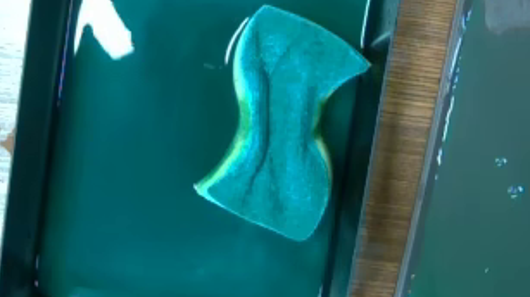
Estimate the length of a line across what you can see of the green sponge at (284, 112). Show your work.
Real size: about 11.1 cm
Edges: (252, 221), (312, 23)
Apparent size = sqrt((312 - 252)^2 + (221 - 23)^2) = 207 px
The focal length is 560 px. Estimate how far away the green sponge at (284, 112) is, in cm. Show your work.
Depth = focal length * real size / apparent size = 560 * 11.1 / 207 = 30.0 cm
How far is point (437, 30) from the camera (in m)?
0.326
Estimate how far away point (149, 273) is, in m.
0.335
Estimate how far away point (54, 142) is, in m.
0.331
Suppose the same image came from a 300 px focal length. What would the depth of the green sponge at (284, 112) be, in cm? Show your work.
Depth = focal length * real size / apparent size = 300 * 11.1 / 207 = 16.1 cm
